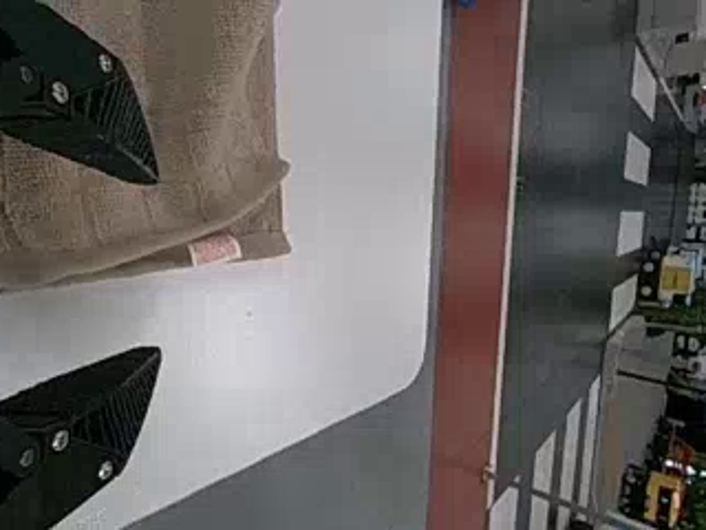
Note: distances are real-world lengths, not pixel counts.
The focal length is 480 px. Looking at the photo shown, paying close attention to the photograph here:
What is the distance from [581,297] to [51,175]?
504.8 centimetres

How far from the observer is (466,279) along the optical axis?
97.42 inches

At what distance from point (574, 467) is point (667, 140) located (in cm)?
651.4

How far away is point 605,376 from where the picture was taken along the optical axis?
5894 mm

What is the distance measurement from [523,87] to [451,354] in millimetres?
1659

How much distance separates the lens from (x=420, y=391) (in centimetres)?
219.2

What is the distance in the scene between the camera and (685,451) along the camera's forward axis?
11250mm

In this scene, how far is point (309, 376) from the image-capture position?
1.095ft

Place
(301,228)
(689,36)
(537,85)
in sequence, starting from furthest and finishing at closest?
(689,36)
(537,85)
(301,228)

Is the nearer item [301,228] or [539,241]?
[301,228]

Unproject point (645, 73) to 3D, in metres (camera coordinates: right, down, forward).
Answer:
(3.763, -2.466, 6.277)

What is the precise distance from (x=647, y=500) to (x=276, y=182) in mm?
9084

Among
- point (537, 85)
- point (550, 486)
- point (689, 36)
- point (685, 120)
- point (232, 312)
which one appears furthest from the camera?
point (685, 120)

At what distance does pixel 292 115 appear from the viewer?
0.30 m

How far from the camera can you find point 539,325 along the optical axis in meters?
3.63

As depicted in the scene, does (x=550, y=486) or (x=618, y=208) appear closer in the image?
(x=550, y=486)

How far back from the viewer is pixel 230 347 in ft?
0.91

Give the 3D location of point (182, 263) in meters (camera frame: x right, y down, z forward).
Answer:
(-0.082, -0.001, 0.226)

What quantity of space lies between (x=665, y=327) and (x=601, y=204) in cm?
376.6

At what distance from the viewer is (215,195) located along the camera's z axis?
250 millimetres

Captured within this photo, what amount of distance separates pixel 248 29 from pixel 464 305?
235.6cm

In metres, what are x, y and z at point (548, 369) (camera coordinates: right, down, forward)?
(1.581, 0.852, 3.952)

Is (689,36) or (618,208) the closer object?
(618,208)
